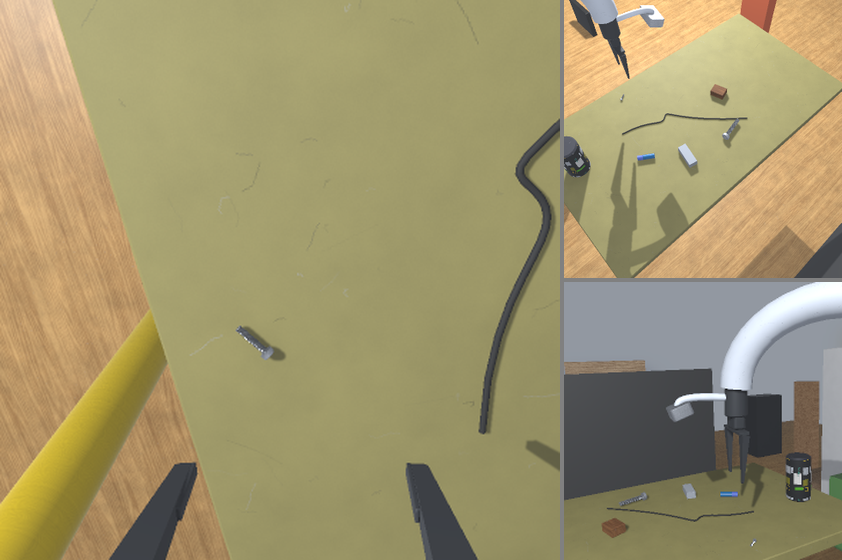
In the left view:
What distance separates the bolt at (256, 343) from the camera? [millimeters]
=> 295mm.
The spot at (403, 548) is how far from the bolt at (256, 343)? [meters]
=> 0.174m.
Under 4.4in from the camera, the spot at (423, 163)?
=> No.
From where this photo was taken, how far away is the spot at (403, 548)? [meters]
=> 0.343m.
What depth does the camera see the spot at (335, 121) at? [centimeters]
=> 26.1cm.
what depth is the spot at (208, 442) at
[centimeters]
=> 32.4cm.
